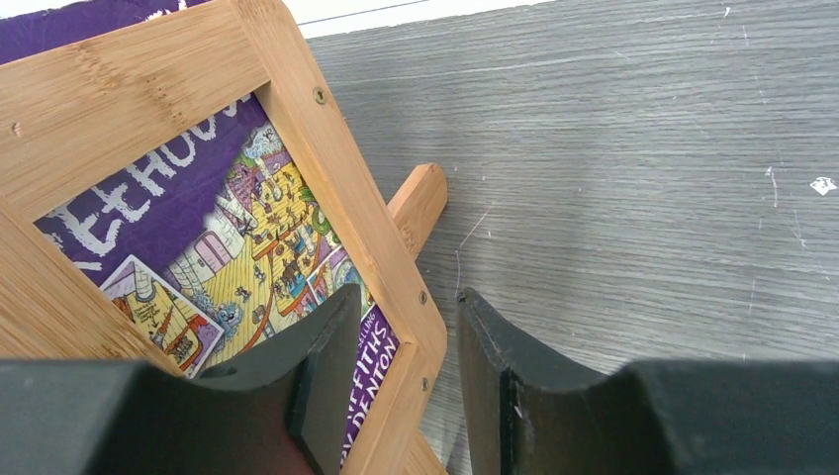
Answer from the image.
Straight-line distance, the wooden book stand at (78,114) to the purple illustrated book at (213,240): 52 mm.
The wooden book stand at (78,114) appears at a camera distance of 102 mm.
